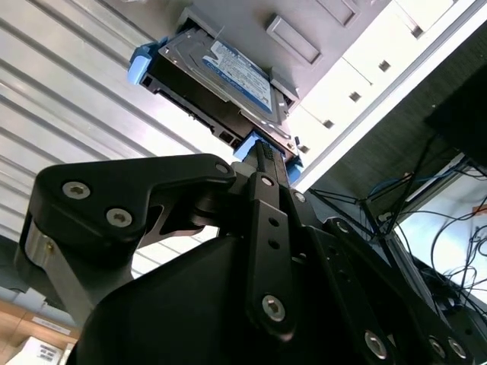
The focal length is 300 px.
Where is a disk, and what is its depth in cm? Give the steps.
Position in the image: (227, 77)
Edge pixels: (177, 35), (285, 116)
Size in the image = sqrt((285 - 177)**2 + (116 - 35)**2) = 135 px
Real size ~ 9.4 cm
Depth = focal length * real size / size in the image = 300 * 9.4 / 135 = 20.9 cm
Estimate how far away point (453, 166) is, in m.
1.011
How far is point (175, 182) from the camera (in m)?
0.095
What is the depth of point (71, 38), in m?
0.297
